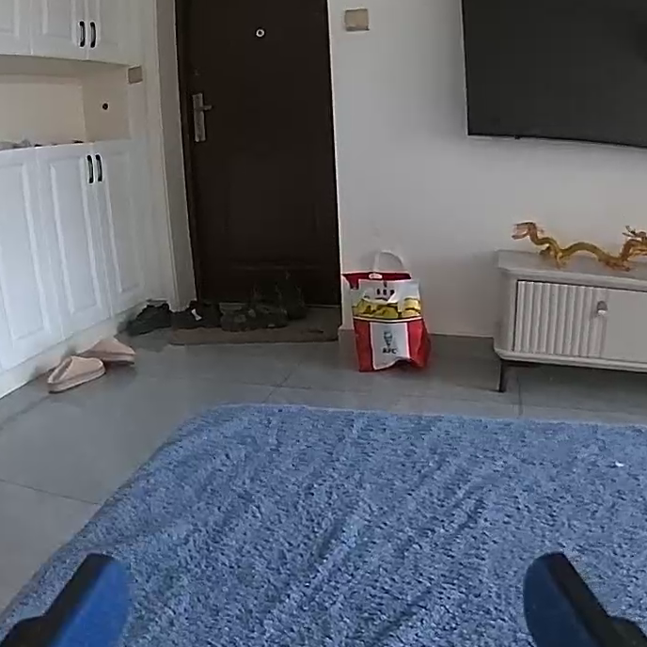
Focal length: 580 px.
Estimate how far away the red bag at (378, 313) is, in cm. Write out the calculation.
Physical size ≈ 23.7 cm
Opposite edges: (352, 318), (420, 307)
Size in the image = sqrt((420 - 352)^2 + (318 - 307)^2) = 69 px
Distance from the camera = focal length * physical size / size in the image = 580 * 23.7 / 69 = 199.2 cm
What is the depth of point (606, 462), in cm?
50.0
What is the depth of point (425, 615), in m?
0.348
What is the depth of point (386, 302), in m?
1.870
